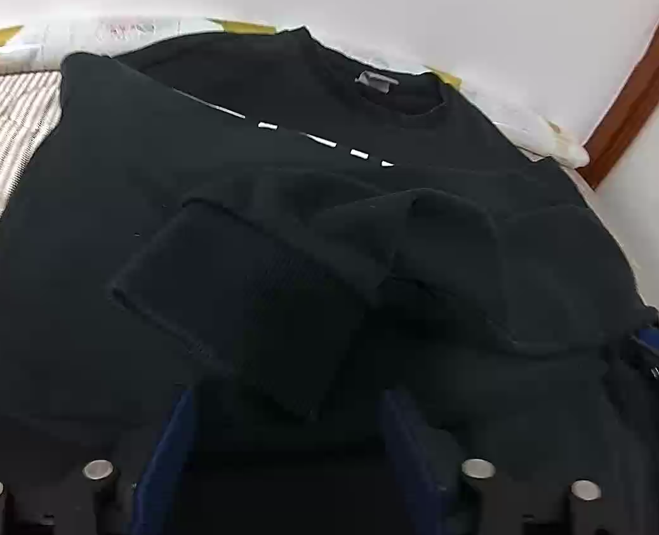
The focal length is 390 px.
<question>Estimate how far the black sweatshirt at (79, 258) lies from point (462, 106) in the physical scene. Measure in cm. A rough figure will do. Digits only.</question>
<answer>38</answer>
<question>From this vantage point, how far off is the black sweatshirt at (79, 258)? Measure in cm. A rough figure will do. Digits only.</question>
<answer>14</answer>
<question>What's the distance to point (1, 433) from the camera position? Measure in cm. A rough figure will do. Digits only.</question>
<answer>9</answer>
